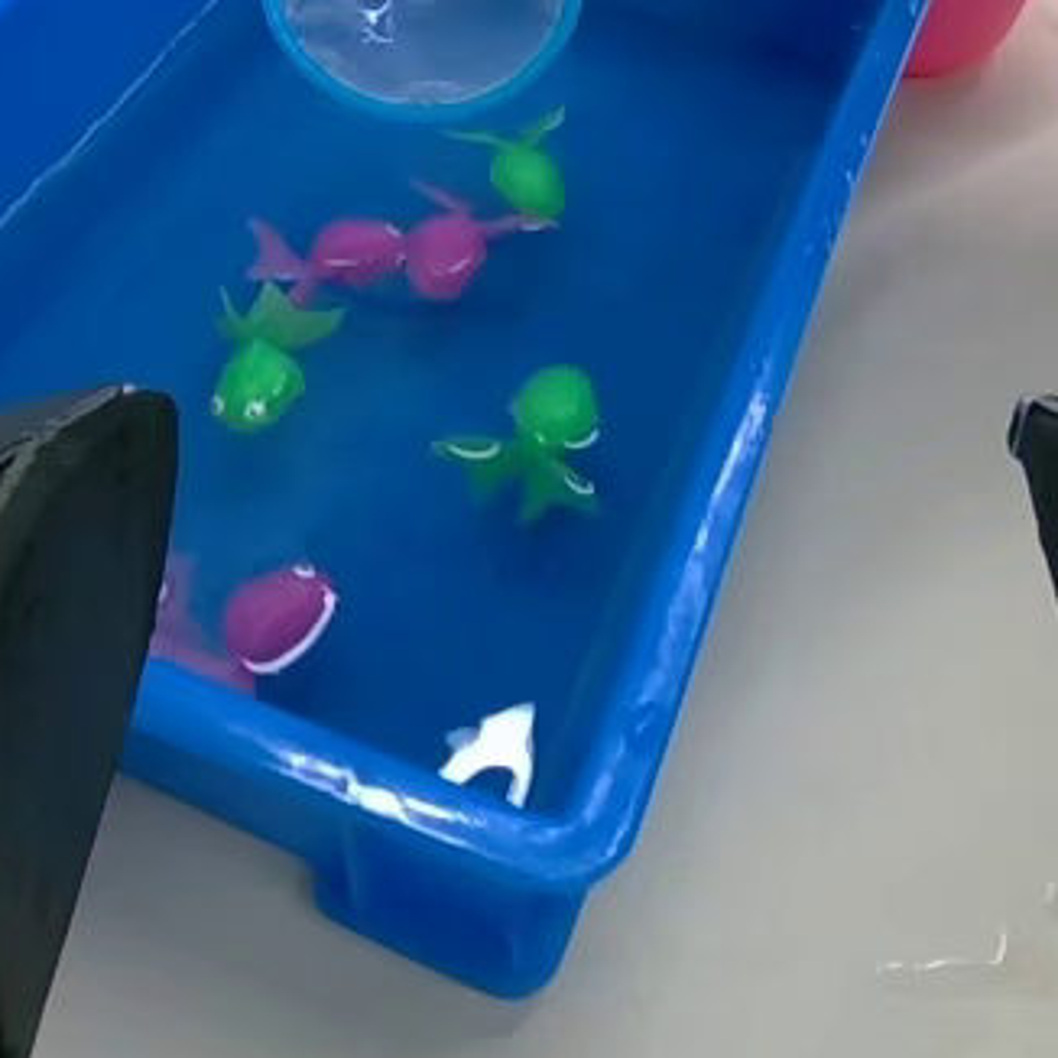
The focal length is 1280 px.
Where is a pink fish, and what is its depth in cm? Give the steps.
Pixel: (358, 251)
Opposite edges: (254, 265), (403, 259)
Apparent size = √((403 − 254)² + (265 − 259)²) = 149 px
Actual size ≈ 3.6 cm
Depth = focal length × actual size ÷ apparent size = 1280 × 3.6 ÷ 149 = 30.9 cm
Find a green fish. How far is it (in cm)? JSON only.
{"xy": [524, 170], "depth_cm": 32.4}
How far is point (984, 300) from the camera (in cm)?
35.8
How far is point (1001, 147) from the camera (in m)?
0.405
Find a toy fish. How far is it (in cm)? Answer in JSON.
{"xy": [258, 381], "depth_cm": 27.1}
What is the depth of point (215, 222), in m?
0.316
